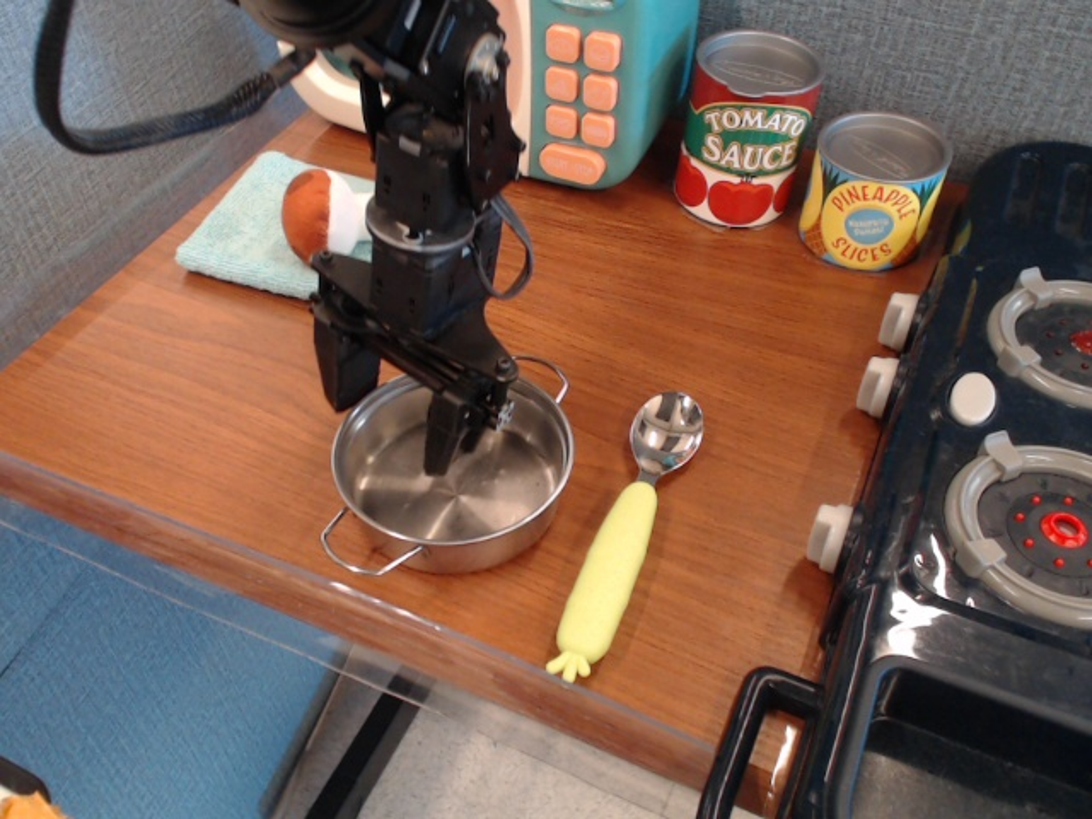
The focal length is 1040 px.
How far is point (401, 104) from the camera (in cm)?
36.6
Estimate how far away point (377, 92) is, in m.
0.35
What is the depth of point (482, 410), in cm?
39.9
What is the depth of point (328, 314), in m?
0.42
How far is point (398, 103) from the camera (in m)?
0.36
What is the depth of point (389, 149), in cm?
34.8
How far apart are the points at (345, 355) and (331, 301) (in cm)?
2.5
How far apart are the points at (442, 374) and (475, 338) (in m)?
0.02
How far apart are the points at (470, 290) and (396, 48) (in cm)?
12.8
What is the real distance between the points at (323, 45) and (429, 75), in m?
0.05
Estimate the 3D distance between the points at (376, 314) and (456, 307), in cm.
3.1
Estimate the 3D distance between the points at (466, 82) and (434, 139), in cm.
3.2
